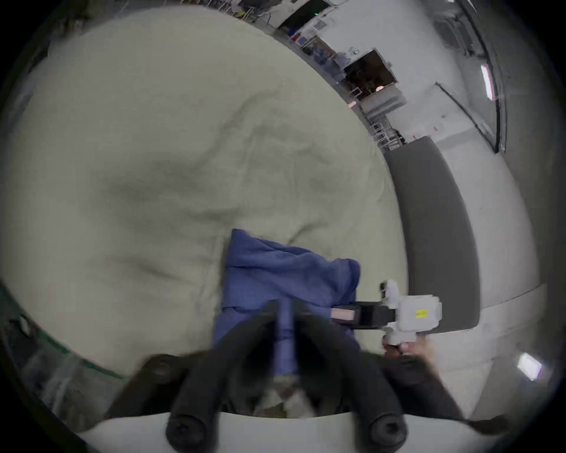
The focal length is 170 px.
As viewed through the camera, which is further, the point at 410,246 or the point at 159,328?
the point at 410,246

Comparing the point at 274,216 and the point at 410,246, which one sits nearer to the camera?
the point at 274,216

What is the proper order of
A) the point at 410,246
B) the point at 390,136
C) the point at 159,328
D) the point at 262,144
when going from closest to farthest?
the point at 159,328, the point at 262,144, the point at 410,246, the point at 390,136

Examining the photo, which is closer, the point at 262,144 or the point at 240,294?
the point at 240,294

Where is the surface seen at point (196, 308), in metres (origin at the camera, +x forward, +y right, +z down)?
(0.146, -0.090, 0.085)

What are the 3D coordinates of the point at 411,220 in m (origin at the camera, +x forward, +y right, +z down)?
(0.938, 0.881, -0.043)

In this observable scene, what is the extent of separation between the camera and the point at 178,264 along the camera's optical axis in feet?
0.482

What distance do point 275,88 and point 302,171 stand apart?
279mm

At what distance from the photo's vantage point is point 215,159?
8.05 inches

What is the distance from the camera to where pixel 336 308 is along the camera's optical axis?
0.249 m

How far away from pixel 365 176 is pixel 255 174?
0.533 m

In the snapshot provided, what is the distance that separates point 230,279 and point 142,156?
0.591 feet

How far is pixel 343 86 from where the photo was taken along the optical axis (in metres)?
4.679

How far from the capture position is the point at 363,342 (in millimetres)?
344

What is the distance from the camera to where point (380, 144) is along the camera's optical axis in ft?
14.993

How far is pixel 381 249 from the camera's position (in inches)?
21.53

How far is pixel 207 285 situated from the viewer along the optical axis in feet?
0.529

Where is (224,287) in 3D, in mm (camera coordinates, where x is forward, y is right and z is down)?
(172, -66, 67)

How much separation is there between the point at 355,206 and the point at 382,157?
3.498ft

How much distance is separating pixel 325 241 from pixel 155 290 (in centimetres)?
28.4

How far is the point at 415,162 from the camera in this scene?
1014mm

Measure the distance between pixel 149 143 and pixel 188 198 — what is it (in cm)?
9.4

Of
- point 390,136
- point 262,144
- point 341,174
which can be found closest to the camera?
point 262,144
